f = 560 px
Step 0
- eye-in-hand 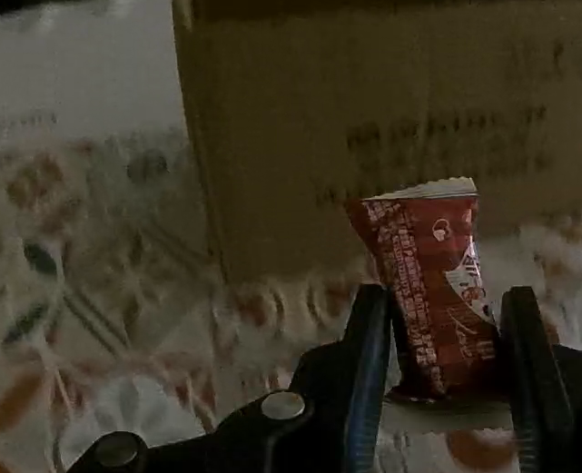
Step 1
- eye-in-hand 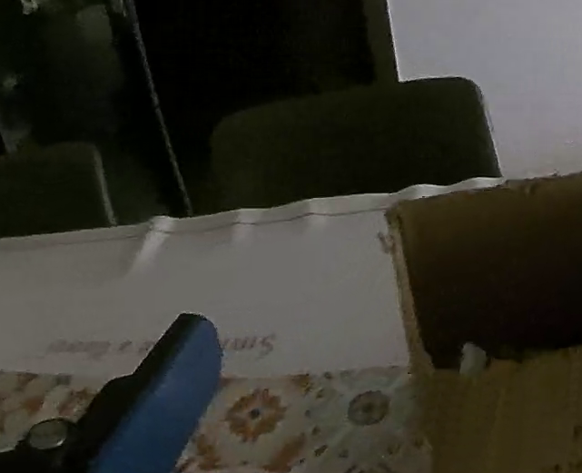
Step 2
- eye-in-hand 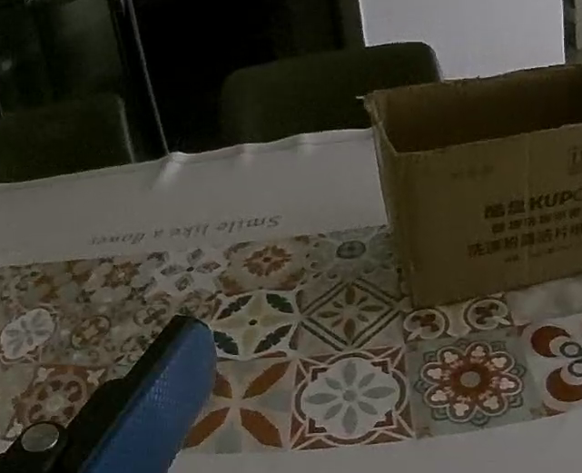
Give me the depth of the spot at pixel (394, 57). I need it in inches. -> Depth: 33.2 inches.
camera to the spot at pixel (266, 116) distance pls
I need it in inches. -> 34.8 inches or so.
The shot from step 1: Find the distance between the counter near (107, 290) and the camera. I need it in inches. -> Roughly 24.9 inches.
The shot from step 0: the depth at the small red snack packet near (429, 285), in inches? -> About 4.6 inches from the camera.
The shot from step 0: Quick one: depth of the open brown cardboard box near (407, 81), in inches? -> Looks like 8.7 inches.
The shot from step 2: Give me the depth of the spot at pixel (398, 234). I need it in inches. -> Somewhere near 16.8 inches.
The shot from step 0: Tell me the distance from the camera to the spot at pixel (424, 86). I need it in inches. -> I'd estimate 8.8 inches.
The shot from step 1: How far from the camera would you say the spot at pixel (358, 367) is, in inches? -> The spot at pixel (358, 367) sits about 17.2 inches away.
